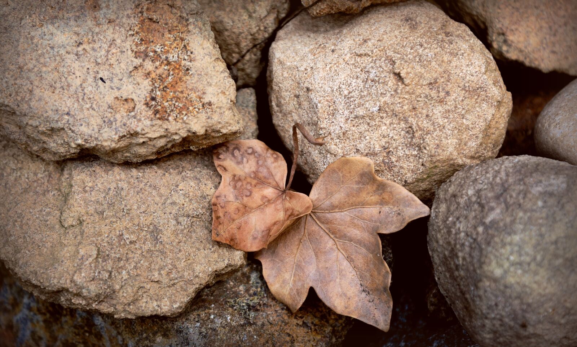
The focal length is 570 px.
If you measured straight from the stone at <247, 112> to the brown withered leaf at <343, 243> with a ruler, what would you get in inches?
~3.2 in.
